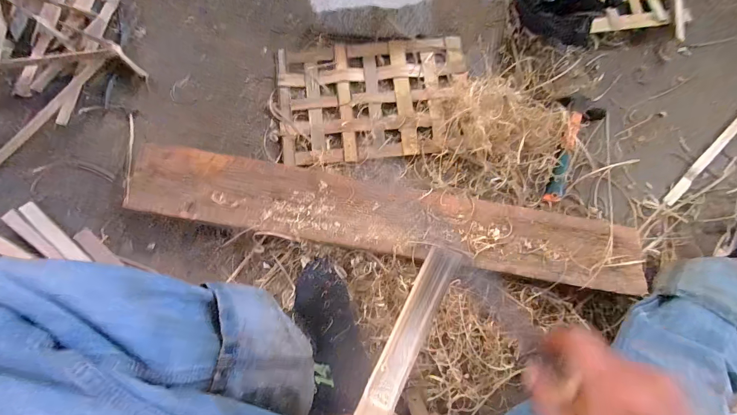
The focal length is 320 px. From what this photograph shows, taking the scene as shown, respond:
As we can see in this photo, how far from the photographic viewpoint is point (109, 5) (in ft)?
1.880

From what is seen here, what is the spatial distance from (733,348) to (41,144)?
1.095m

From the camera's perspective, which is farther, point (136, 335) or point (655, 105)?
point (655, 105)

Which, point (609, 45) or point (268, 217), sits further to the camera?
point (609, 45)

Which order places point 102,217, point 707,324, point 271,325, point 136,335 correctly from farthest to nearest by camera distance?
1. point 102,217
2. point 707,324
3. point 271,325
4. point 136,335

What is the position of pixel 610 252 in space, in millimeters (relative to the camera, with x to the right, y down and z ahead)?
(390, 73, 515)

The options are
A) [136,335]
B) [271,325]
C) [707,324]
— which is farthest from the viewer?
[707,324]

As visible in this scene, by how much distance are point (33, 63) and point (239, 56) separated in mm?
324

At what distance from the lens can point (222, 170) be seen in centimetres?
50.7

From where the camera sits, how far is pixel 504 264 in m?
0.506

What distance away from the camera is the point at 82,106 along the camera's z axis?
1.788 ft

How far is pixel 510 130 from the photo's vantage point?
1.746 feet

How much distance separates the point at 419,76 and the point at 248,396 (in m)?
0.555

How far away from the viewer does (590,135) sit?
1.980 feet

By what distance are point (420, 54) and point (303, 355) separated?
543 mm

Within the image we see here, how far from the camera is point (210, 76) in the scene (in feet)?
1.904

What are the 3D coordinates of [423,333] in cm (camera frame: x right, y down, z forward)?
(3.6, 8.3, 21.2)

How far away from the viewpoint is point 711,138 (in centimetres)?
61.6

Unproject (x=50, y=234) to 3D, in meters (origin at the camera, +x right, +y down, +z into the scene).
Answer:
(-0.509, 0.043, 0.512)

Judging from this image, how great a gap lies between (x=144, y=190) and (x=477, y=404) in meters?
0.618

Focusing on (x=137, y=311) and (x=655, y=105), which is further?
(x=655, y=105)

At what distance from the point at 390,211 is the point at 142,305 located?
34.0 centimetres

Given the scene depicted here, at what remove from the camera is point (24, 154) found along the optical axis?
20.70 inches
